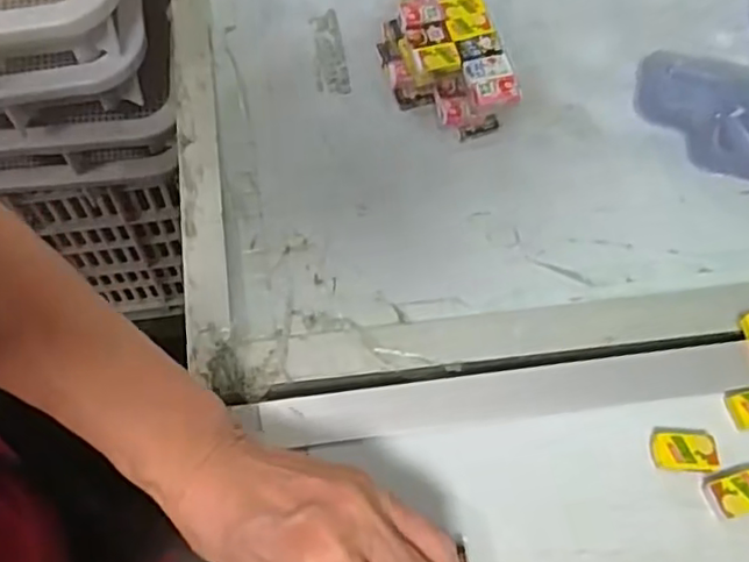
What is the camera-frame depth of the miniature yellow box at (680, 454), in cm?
33.7
